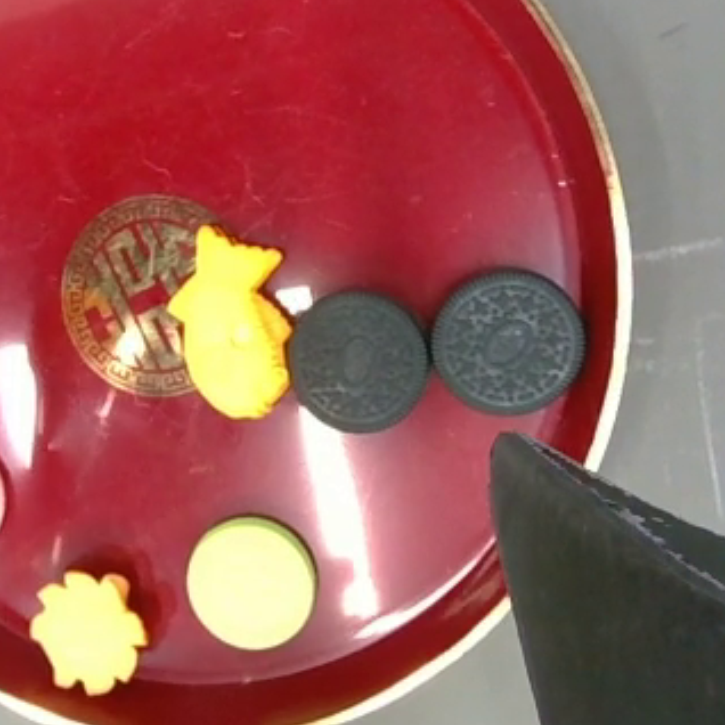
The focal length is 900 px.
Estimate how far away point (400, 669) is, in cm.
28.3
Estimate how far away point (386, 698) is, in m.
0.280
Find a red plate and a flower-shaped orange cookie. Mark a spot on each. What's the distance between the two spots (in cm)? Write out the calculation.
Red plate: at (156, 26), depth ~ 30.4 cm
Flower-shaped orange cookie: at (90, 632), depth ~ 31.3 cm
Difference in the image plane ~ 21.1 cm
Depth difference = 31.3 - 30.4 = 0.9 cm
Straight-line distance = sqrt(difference in the image plane**2 + depth difference**2) = sqrt(21.1**2 + 0.9**2) = 21.1 cm
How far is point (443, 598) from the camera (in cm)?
29.3
